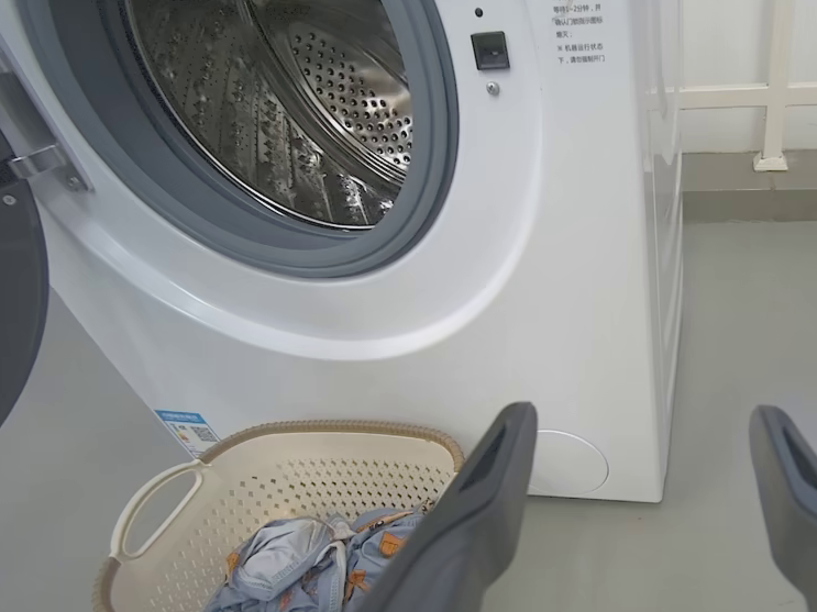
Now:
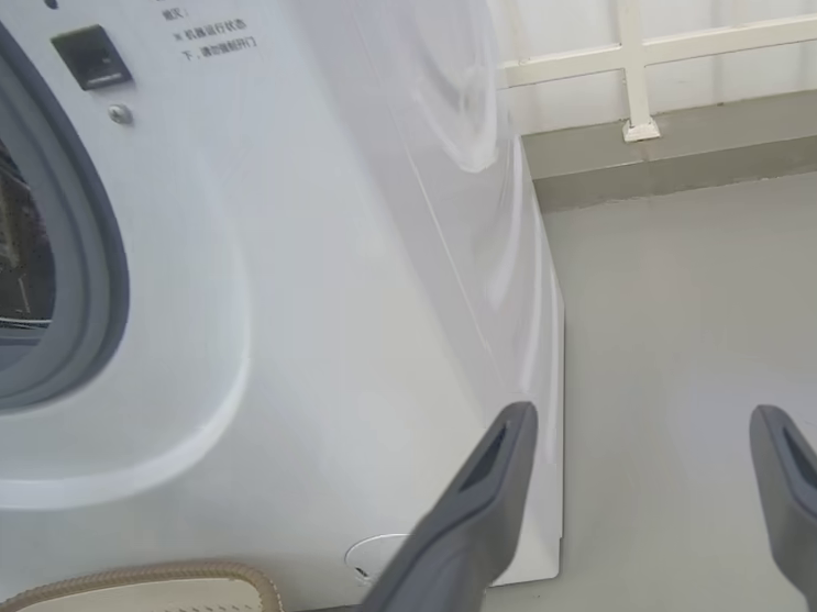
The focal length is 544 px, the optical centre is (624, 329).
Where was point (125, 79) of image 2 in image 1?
[506, 67]
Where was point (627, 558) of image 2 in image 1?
[718, 506]
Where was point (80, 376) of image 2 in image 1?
[378, 263]
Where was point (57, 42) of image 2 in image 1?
[473, 37]
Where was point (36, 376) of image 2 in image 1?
[349, 258]
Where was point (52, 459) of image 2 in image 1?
[327, 324]
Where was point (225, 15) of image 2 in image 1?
[593, 40]
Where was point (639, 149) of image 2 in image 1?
[767, 179]
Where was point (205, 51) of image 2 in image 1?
[572, 59]
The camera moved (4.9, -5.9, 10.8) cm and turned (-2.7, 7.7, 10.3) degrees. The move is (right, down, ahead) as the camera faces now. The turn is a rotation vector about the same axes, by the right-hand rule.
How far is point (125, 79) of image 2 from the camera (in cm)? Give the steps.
Same point in image 1: (506, 67)
Lens distortion: too large to triangulate
Depth ≈ 20.2 cm
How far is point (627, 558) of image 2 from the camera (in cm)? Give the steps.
Same point in image 1: (718, 506)
Lens distortion: small
With the camera's turn undone = (718, 506) rotated by (2.7, -7.7, -10.3) degrees = (670, 463)
Parallax in y = 463 − 558 = -95 px
Pixels from centre = 463 − 329 = 134 px
Depth = (focal length × move down − pixels from centre × move ahead) ÷ parallax = (544 × (-5.9) − 134 × 10.8) ÷ (-95) = (-3209.6 − 1447.2) ÷ (-95) = -4656.8 ÷ (-95) = 49.0 cm
